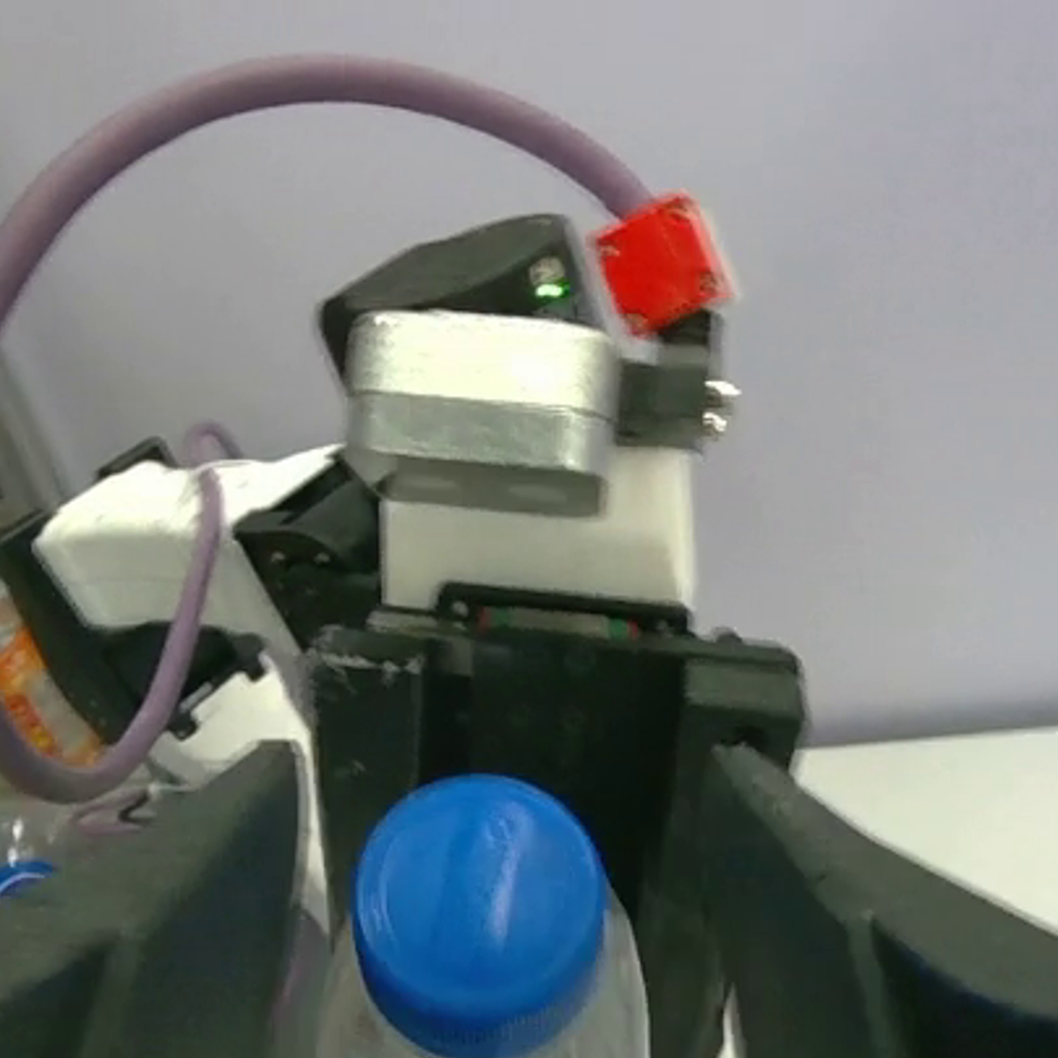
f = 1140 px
Operator: So how far is the red connector at (667, 280) from the bottle at (481, 1030)? Answer in a sentence.
Robot: The red connector at (667, 280) and the bottle at (481, 1030) are 4.6 in apart.
Operator: For the red connector, is its width over 2 in?
Robot: No.
